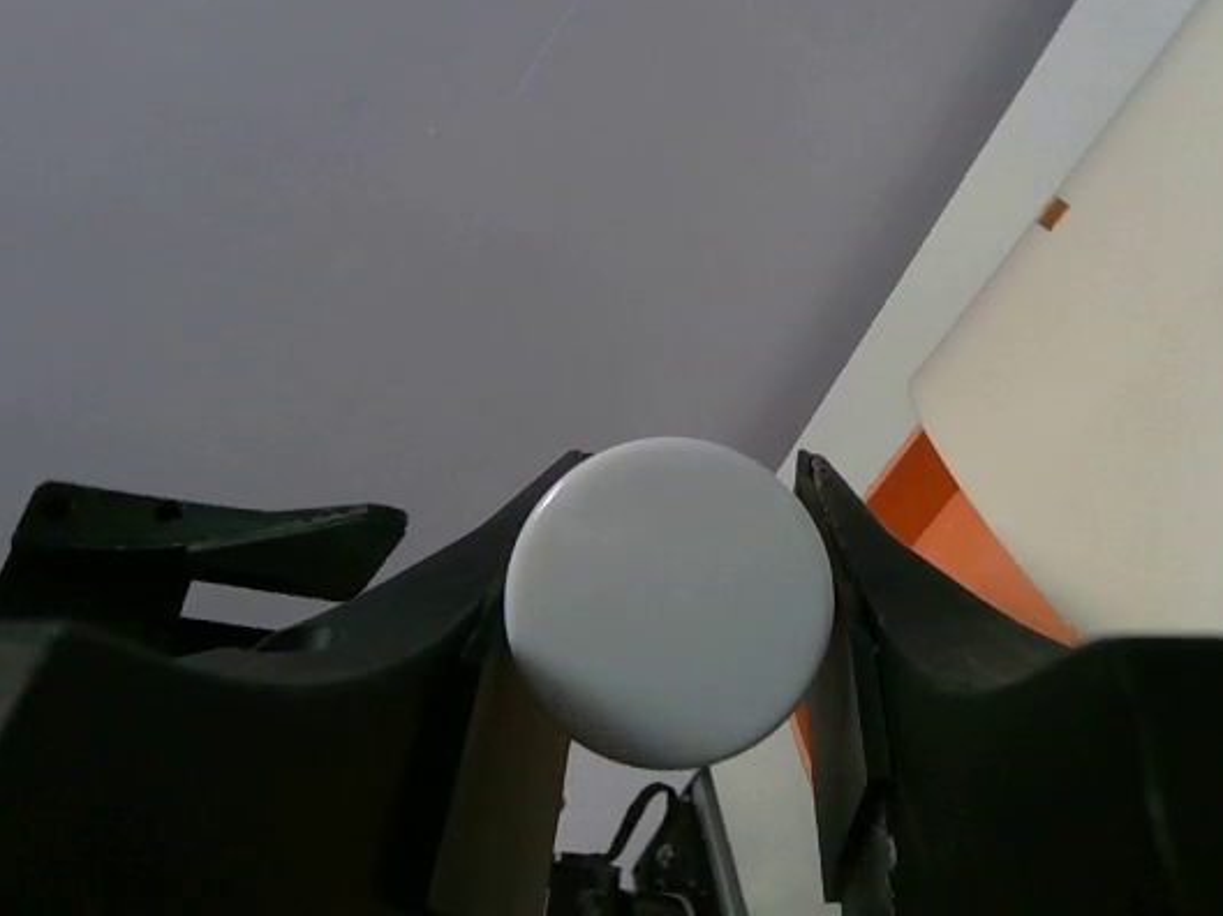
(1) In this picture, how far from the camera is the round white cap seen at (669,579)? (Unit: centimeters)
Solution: Somewhere near 8.8 cm.
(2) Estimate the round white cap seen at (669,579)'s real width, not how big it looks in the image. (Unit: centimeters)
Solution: 3.2 cm wide.
